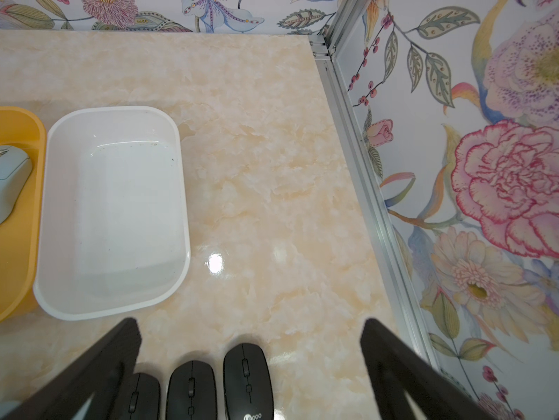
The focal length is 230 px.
How far do I need to slide sideways to line up with the black mouse seen at 247,385?
Answer: left by 0.5 cm
In image space from the wrist cam, does the gripper go up or down toward the black mouse seen at 247,385?
Answer: down
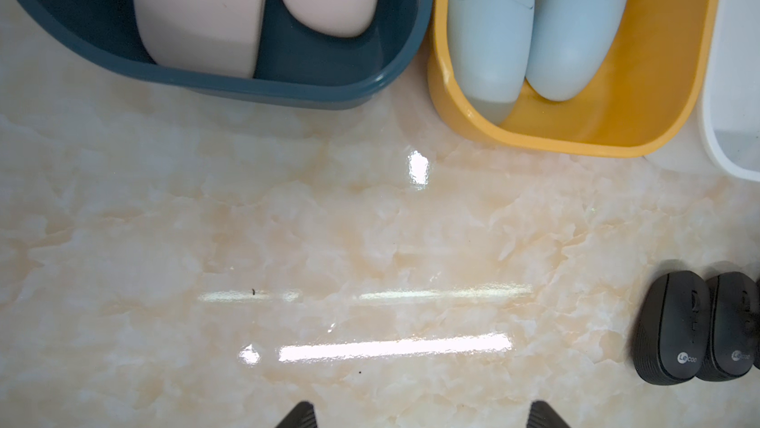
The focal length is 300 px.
How far do I need to slide sideways to line up with the blue bin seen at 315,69?
Answer: left by 6.8 cm
In image space from the wrist cam, does the gripper go up or down toward the yellow box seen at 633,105?
Answer: up
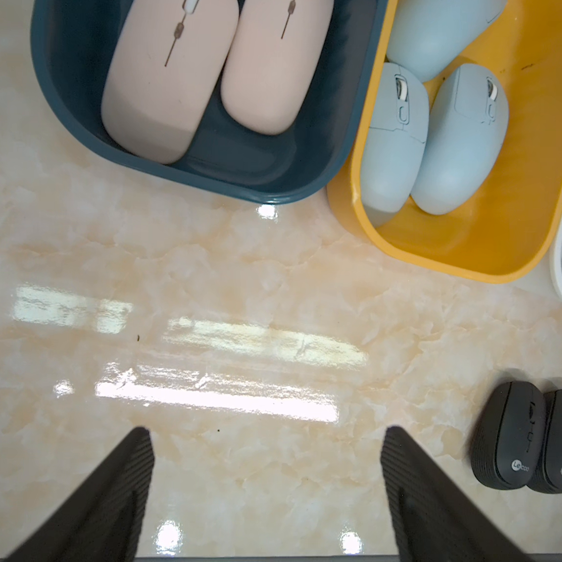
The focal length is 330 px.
How far do I need to slide sideways to line up with the blue bin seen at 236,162?
Answer: left by 2.4 cm
In image space from the wrist cam, does the gripper go up or down toward the blue bin?
Answer: up
